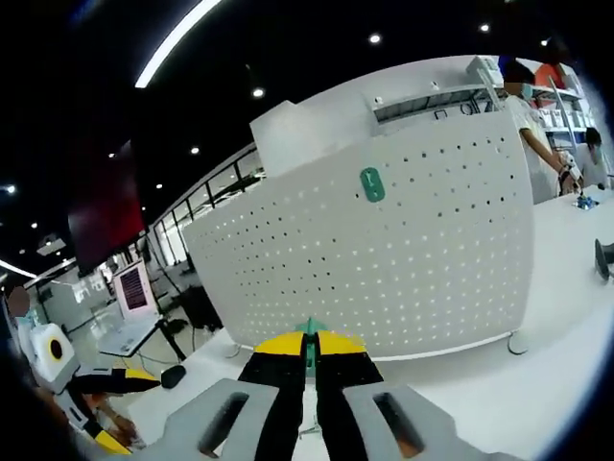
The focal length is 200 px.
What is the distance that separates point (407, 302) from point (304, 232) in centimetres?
19.3

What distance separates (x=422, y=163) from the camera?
21.4cm

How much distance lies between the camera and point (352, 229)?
0.914 feet

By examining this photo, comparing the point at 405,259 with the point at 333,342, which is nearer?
the point at 333,342

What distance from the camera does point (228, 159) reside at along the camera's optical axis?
3.839 m

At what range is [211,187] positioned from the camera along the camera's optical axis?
4.235 metres

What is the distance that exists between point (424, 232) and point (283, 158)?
274.9cm

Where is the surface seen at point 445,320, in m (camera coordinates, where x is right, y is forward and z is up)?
(0.219, 0.255, -0.133)

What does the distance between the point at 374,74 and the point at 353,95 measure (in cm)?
47.1

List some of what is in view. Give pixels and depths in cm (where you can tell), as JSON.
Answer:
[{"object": "pegboard", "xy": [403, 259], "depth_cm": 26.1}, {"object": "green plate", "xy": [371, 184], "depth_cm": 24.9}, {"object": "monitor", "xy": [129, 288]}]

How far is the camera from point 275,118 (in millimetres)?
2560

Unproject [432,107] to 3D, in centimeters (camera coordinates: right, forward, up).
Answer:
(151.9, 179.4, 162.9)

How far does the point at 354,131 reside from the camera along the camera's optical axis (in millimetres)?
2345

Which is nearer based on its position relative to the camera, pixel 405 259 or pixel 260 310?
pixel 405 259

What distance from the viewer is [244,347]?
504 mm

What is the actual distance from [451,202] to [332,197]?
0.537 ft

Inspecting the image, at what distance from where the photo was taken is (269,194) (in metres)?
0.316

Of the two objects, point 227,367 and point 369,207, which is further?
point 227,367
